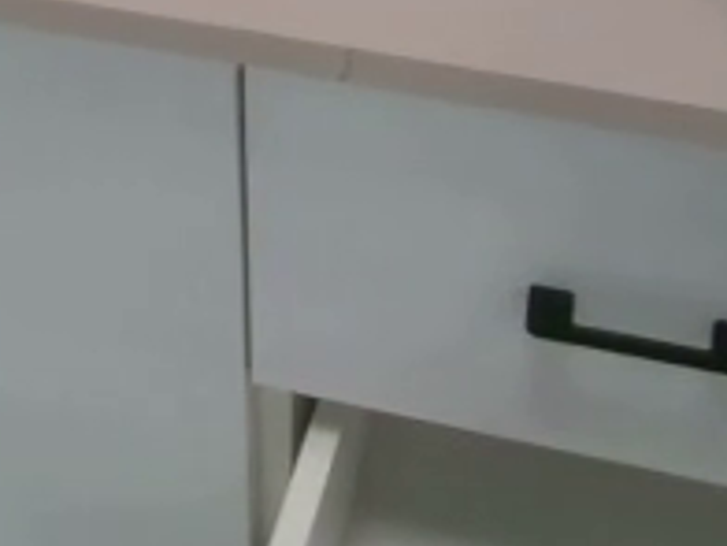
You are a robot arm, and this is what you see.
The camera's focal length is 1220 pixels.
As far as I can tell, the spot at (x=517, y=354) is 58.5 cm from the camera.
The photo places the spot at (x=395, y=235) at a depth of 54.7 cm.
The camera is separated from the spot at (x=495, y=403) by 61.1 cm.
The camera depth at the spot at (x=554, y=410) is 60.6 cm.
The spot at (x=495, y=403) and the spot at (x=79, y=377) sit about 22.6 cm from each other.
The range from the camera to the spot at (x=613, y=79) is 45.9 cm.
